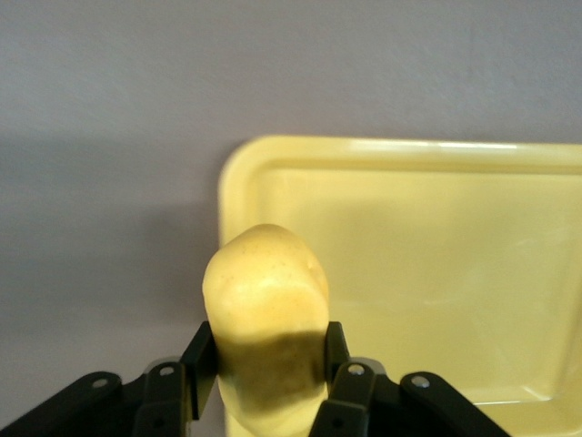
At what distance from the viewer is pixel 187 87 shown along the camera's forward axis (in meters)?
0.237

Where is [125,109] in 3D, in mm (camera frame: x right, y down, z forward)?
(-115, -77, 239)

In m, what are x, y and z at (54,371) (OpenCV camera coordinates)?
(-0.198, 0.123, 0.288)

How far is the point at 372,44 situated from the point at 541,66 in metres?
0.125

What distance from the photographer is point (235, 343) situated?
131 mm

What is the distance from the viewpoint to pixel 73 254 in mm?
263

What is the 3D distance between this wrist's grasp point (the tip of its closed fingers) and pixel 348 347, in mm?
152

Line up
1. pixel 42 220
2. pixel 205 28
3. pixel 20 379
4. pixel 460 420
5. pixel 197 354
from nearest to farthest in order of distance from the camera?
pixel 460 420 → pixel 197 354 → pixel 205 28 → pixel 42 220 → pixel 20 379

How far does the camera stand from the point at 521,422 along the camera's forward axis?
0.312 meters

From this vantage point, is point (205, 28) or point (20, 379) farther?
point (20, 379)

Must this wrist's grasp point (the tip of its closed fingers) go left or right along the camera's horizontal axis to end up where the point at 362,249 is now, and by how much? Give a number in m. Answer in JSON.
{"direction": "right", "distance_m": 0.064}

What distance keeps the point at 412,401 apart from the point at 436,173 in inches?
7.92

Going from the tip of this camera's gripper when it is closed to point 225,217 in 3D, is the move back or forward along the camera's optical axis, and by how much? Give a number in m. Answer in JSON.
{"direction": "forward", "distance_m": 0.082}

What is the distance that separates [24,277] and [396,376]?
0.313 m

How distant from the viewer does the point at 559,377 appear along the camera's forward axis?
322mm

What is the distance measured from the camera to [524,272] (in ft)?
0.962

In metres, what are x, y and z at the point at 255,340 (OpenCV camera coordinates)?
(-0.014, 0.044, 0.130)

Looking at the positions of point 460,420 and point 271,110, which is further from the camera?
point 271,110

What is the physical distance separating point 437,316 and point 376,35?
224mm

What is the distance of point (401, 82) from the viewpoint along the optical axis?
0.245m

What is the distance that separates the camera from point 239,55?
0.234m

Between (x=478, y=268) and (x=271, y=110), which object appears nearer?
(x=271, y=110)

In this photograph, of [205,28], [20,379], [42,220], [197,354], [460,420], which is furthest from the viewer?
[20,379]

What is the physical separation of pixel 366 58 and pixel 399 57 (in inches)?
0.90

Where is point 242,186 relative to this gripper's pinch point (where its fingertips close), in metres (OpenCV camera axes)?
(-0.025, -0.087, 0.080)

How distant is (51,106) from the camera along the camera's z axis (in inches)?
9.27

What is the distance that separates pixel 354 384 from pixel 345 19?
0.729ft
